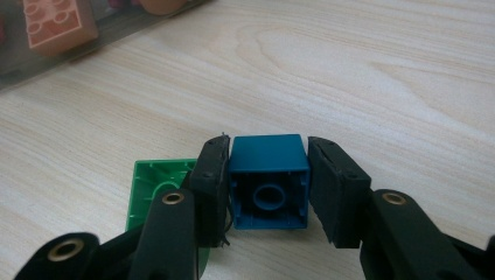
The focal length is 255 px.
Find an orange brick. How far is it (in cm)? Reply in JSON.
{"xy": [57, 27], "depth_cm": 14.7}
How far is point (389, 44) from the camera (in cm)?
14.4
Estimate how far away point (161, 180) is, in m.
0.117
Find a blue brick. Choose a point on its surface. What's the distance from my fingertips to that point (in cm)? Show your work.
Where the fingertips would meet: at (266, 154), depth ≈ 11.2 cm
Blue brick: at (268, 175), depth ≈ 9.0 cm
Forward = object depth − fingertip depth = 9.0 − 11.2 = -2.2 cm
Right of the fingertips ≈ -0.1 cm
Down from the fingertips ≈ 0.6 cm
Total distance = √(forward² + right² + down²) = √((-2.2)² + (-0.1)² + 0.6²) = 2.3 cm
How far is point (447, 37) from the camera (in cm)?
14.1
